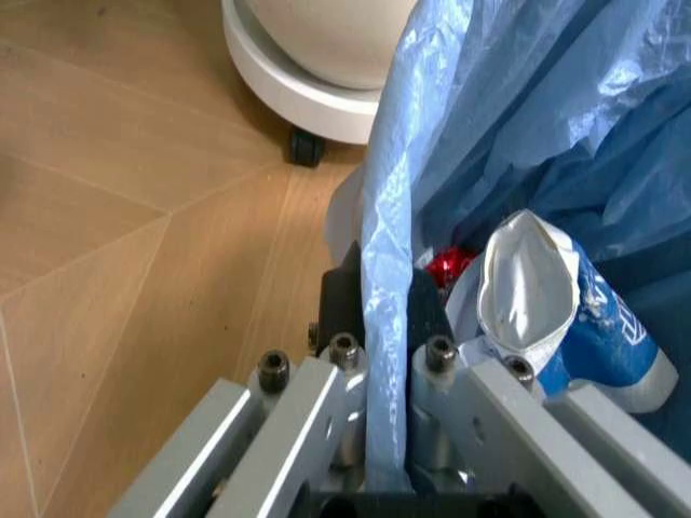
Which is the more faraway one, the spot at column 213, row 316 or the spot at column 637, row 354?
Answer:
the spot at column 213, row 316
Which is the more faraway one, the spot at column 207, row 242 or the spot at column 502, row 70?
Answer:
the spot at column 207, row 242
Which is the more faraway one, the spot at column 658, row 203 or the spot at column 268, row 290?
Answer:
the spot at column 268, row 290
what is distance of the spot at column 207, row 198 to the camera
Answer:
0.47 m
How distant is the spot at column 268, row 290 from the spot at column 658, row 203?
Answer:
0.37 m
